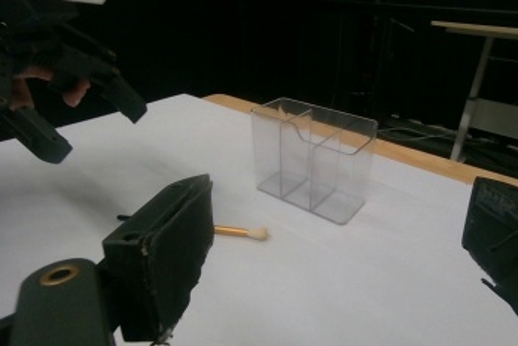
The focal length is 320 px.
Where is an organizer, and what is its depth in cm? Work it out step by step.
Location: (296, 172)
Endpoints: (254, 145), (368, 174)
Size in the image = √((368 − 254)² + (174 − 145)²) = 118 px
Physical size ≈ 13.2 cm
Distance = focal length × physical size ÷ size in the image = 320 × 13.2 ÷ 118 = 35.8 cm
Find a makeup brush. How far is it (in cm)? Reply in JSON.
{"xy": [256, 234], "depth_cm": 32.6}
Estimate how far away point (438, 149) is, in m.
1.923
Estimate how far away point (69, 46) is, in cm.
27.5
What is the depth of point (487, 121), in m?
1.549
